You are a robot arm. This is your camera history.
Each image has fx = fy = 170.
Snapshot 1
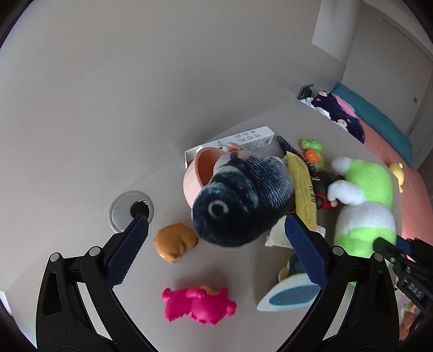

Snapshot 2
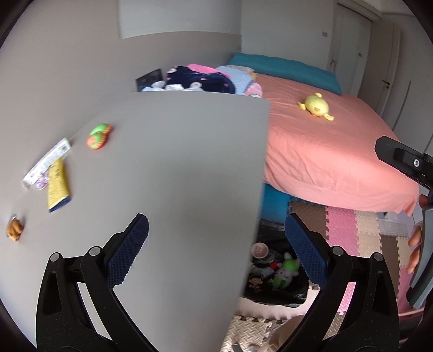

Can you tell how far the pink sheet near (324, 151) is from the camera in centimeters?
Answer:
The depth is 75.2 cm.
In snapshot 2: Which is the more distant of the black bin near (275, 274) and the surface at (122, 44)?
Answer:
I'd go with the black bin near (275, 274).
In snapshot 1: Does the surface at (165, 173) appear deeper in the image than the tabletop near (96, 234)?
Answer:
yes
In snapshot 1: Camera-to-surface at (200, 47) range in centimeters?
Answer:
It's roughly 18.4 cm from the lens.
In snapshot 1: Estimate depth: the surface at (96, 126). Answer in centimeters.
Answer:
Maybe 15.7 cm.
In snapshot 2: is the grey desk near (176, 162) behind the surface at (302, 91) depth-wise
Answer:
no
